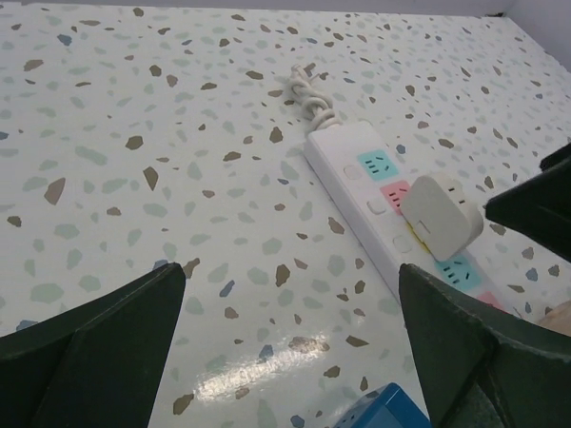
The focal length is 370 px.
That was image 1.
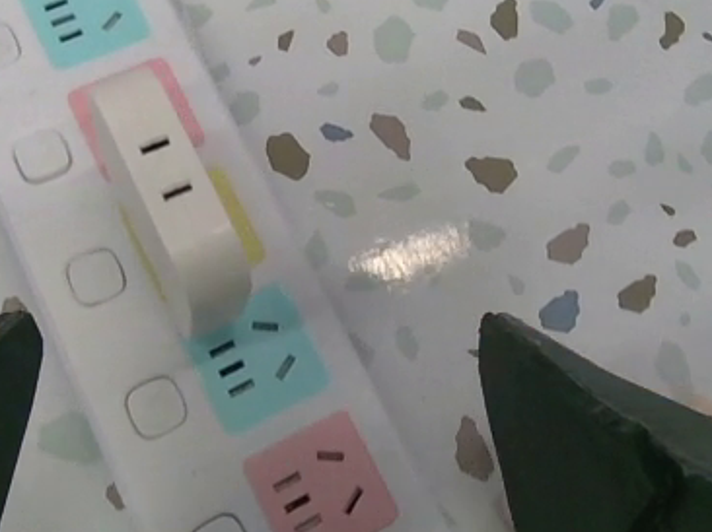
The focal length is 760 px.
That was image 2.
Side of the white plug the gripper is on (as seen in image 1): left
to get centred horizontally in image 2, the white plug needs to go right.
